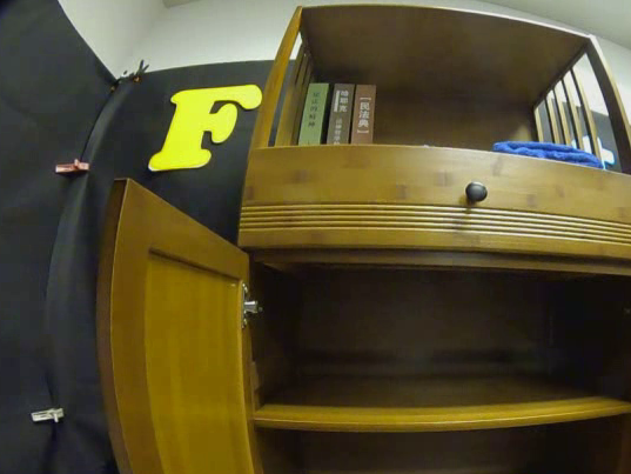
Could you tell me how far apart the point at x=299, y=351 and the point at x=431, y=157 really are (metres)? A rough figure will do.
approx 0.51 metres
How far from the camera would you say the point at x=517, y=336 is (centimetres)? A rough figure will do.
It's about 71 centimetres away.
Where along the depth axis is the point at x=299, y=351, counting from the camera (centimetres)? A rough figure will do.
Maybe 74 centimetres.
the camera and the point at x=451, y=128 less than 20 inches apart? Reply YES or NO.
NO
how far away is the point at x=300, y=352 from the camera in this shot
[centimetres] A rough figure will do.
It's roughly 74 centimetres from the lens.
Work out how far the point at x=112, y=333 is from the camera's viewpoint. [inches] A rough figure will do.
Depth: 7 inches.
